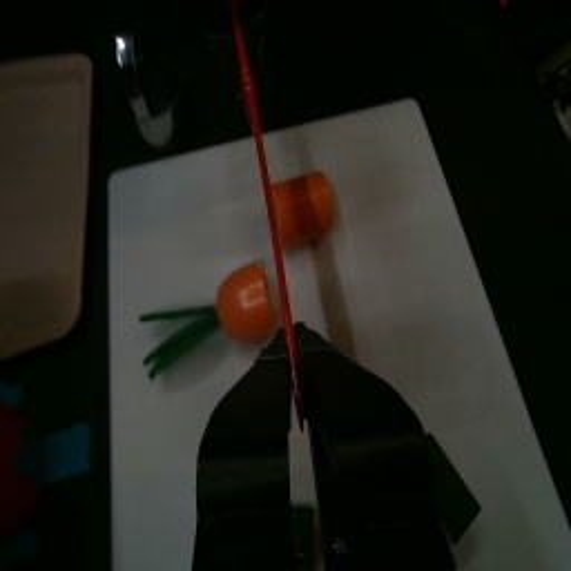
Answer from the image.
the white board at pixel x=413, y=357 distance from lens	9.4 in
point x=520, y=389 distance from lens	9.2 in
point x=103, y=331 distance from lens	9.9 in
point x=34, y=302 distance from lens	10.1 in
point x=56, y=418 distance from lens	9.3 in
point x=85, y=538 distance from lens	8.5 in
